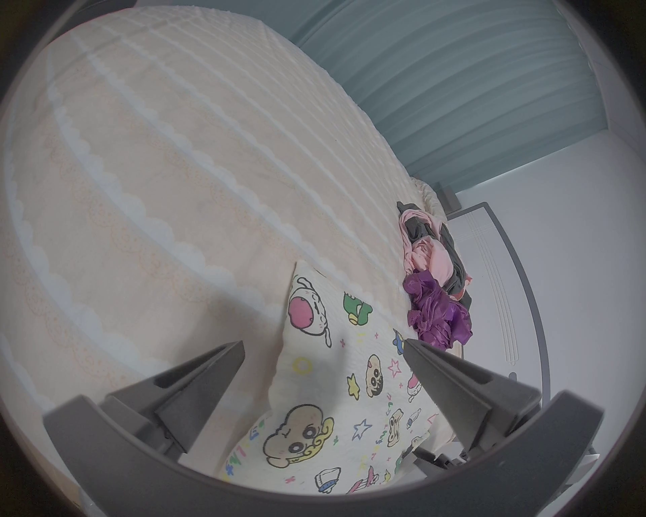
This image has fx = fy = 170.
point column 310, row 181 range from camera	0.233 metres
more distant: point column 317, row 270 or point column 443, row 194	Point column 443, row 194
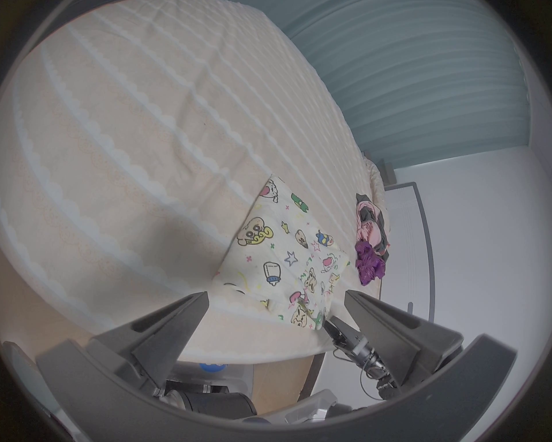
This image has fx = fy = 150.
point column 258, row 213 range from camera	0.213 metres
more distant: point column 329, row 155 or point column 187, row 116	Point column 329, row 155
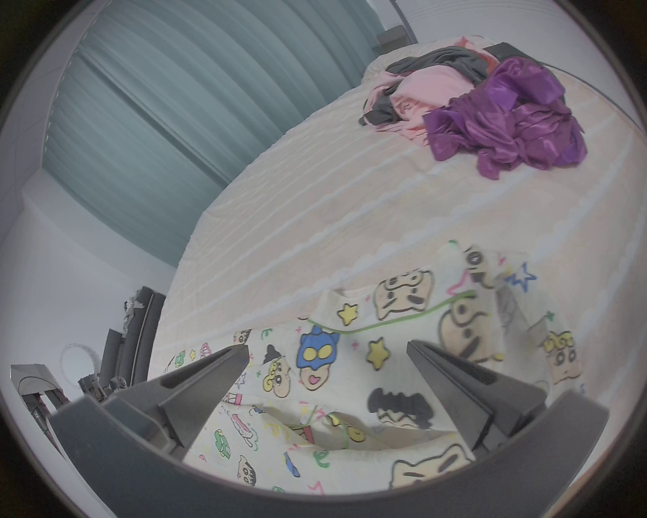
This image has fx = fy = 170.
point column 233, row 255 range from camera	0.405 metres
more distant: point column 378, row 357 or point column 255, row 209	Point column 255, row 209
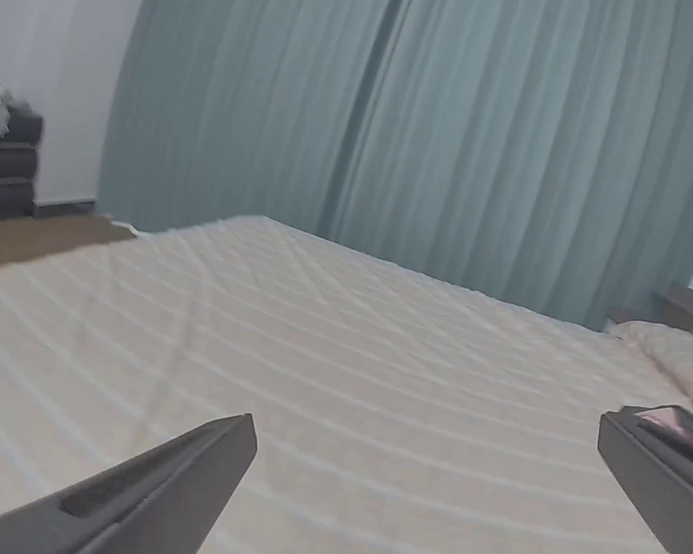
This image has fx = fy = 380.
point column 265, row 405 range from camera	0.549 metres
more distant: point column 324, row 294 or point column 691, row 209	Point column 691, row 209
